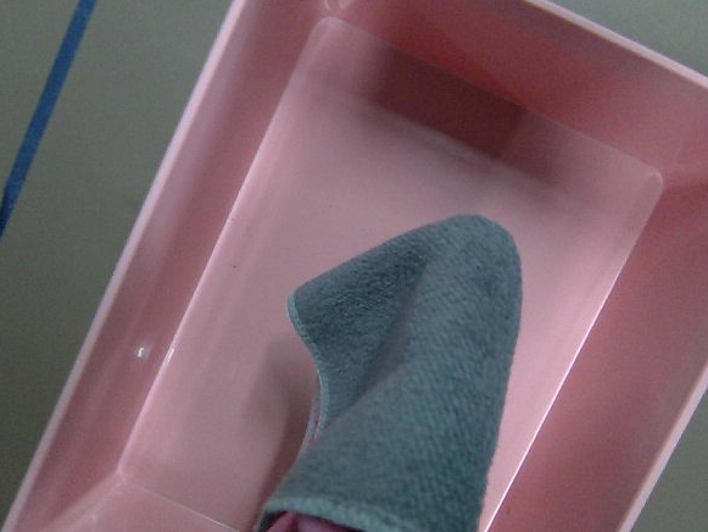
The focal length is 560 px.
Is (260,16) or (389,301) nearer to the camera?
(389,301)

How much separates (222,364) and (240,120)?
146 millimetres

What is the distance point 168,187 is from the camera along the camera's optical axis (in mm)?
238

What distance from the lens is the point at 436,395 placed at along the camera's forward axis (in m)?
0.141

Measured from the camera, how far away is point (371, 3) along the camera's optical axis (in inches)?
11.23

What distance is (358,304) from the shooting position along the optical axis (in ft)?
0.699

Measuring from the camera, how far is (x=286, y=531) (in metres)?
0.126

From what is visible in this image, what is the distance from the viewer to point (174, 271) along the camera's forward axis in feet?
0.964

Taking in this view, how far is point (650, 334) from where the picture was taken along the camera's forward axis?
0.904 feet

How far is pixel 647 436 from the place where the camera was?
9.68 inches

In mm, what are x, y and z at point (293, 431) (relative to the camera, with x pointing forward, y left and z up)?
(342, 37, -100)

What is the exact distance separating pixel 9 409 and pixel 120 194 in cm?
15.0

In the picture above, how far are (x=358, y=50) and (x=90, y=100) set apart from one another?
0.160 m

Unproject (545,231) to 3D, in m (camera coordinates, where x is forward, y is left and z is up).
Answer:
(0.329, -0.112, 0.020)

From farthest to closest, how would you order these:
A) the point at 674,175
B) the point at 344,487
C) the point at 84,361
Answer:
the point at 674,175, the point at 84,361, the point at 344,487

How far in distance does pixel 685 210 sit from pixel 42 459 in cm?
33.3

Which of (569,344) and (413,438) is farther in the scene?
(569,344)

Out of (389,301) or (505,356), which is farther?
(389,301)

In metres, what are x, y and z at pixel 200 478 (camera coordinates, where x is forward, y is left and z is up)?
(0.345, 0.094, -0.130)

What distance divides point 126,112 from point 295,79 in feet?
0.333

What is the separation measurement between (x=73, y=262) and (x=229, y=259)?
9.4 cm

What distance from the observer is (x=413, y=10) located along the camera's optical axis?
272 millimetres

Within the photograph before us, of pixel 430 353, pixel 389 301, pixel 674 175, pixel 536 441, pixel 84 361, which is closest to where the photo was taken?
pixel 430 353
